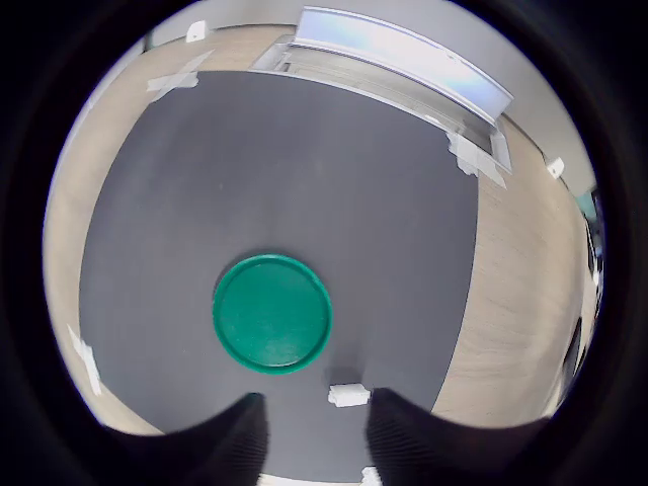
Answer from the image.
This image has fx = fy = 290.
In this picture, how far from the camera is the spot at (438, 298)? approx. 22.1 cm
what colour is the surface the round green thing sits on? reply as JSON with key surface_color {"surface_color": "dark grey"}
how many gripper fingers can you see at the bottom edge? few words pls two fingers
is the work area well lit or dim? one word Well-lit
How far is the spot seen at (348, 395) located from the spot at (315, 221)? approx. 13.1 cm
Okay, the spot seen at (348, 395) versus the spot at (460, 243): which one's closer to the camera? the spot seen at (348, 395)
